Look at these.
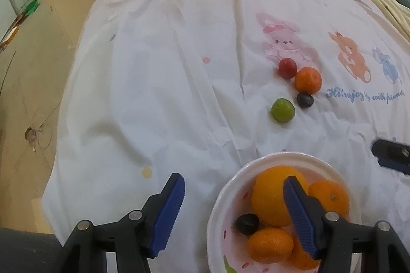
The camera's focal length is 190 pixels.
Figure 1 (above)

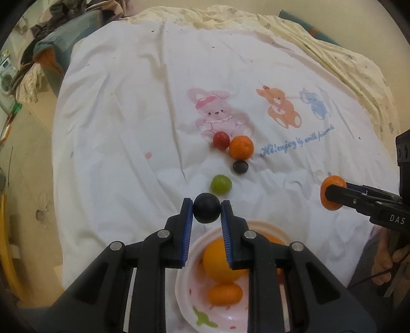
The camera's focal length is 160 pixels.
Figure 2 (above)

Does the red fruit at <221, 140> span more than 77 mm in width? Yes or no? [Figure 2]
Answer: No
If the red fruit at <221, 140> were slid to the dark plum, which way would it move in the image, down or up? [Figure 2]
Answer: down
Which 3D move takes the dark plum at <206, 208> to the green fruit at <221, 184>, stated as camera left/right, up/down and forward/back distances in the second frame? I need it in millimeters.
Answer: 22 right, then 5 up, then 112 forward
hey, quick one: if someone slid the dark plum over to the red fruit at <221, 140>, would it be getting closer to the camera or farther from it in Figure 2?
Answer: farther
